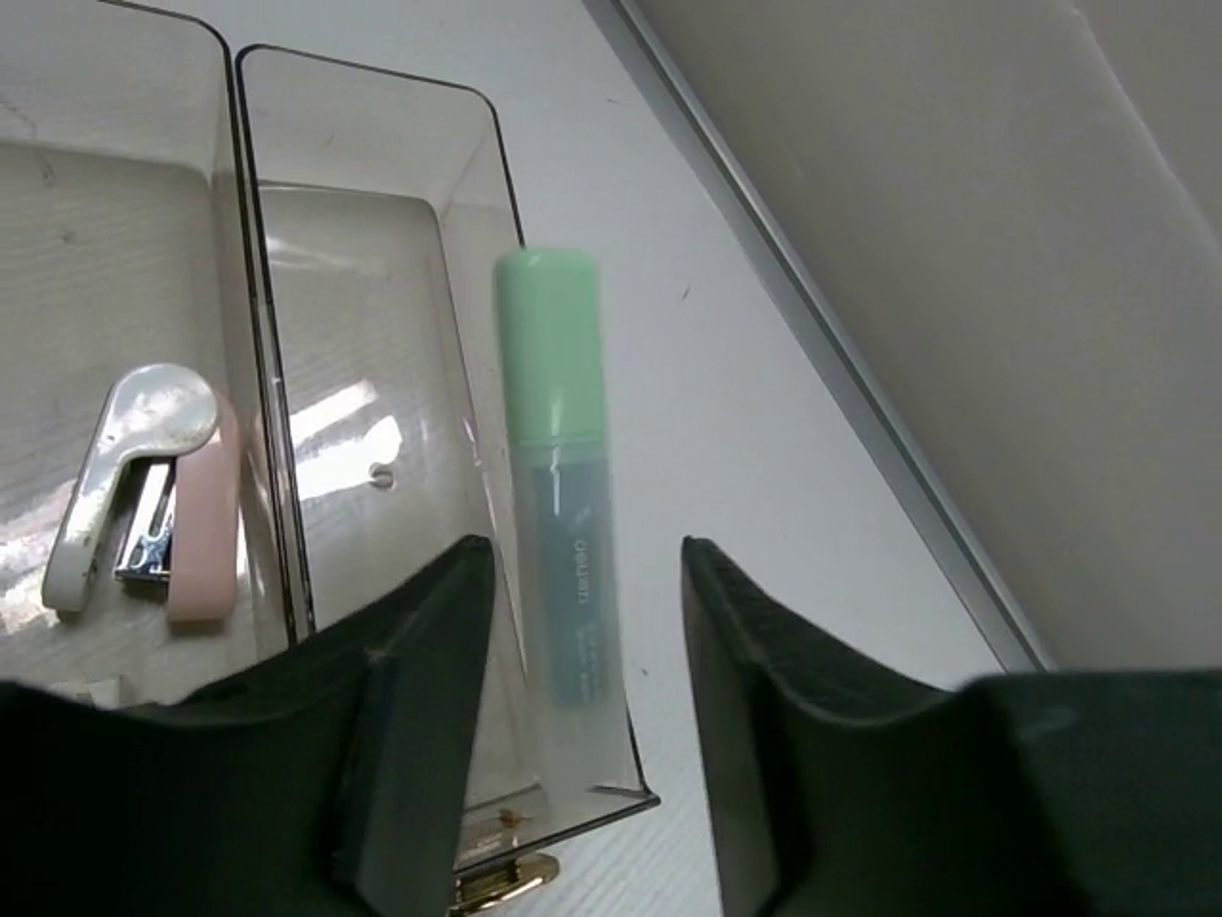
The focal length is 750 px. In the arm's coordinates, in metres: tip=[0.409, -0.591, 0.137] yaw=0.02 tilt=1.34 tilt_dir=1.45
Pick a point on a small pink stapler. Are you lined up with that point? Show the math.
Small pink stapler: at (167, 428)
Going straight down, the gripper lands at: (420, 641)
Offset right in the picture: about -0.080 m
Offset up in the picture: about 0.043 m
Picture right, in the arm's axes = (cos(yaw), sin(yaw)) = (cos(0.02), sin(0.02)) = (1.000, 0.020)
Picture up, in the arm's axes = (-sin(yaw), cos(yaw)) = (-0.020, 1.000)
Move = offset right * picture right + offset up * picture up = -0.080 * (1.000, 0.020) + 0.043 * (-0.020, 1.000) = (-0.081, 0.041) m
Goal = tip + move = (0.409, -0.591) + (-0.081, 0.041) = (0.328, -0.550) m
Length of the move = sqrt((-0.081)^2 + 0.041^2) = 0.091 m
Lined up (within 0.02 m)? 0.091 >= 0.02, so no
